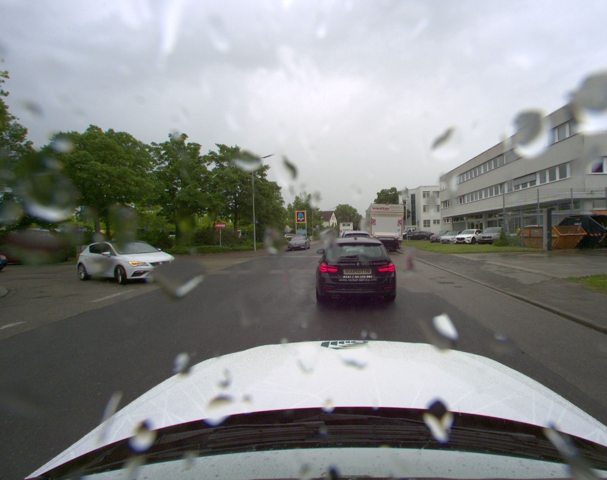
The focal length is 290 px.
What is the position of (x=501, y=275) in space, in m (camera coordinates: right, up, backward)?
(6.84, -1.22, -9.21)

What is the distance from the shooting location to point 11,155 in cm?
2726

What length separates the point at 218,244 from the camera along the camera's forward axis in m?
25.8

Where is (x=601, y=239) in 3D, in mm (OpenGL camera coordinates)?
(17379, -22, -14722)

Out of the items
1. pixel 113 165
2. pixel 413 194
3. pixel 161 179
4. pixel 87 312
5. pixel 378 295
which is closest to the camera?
pixel 378 295

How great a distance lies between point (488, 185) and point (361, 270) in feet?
134

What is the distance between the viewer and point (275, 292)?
25.4 feet

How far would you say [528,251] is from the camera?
598 inches

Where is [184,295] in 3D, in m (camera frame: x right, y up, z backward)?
(-3.02, -1.42, -8.07)

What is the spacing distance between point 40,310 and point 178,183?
2355 cm

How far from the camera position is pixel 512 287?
7.42 m

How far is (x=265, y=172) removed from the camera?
3079cm

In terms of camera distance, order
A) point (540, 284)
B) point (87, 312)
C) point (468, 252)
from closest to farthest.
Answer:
point (87, 312) < point (540, 284) < point (468, 252)

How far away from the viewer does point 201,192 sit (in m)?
27.7

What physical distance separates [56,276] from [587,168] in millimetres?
35900

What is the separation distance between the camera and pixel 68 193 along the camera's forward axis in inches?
718

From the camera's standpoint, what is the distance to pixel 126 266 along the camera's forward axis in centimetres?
1046

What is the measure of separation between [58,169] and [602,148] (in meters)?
38.9

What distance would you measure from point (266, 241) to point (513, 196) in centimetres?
2963

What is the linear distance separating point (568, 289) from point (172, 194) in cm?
2723

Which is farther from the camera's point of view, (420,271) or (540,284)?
(420,271)

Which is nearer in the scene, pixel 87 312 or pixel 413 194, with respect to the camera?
pixel 87 312

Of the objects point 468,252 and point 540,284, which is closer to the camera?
point 540,284
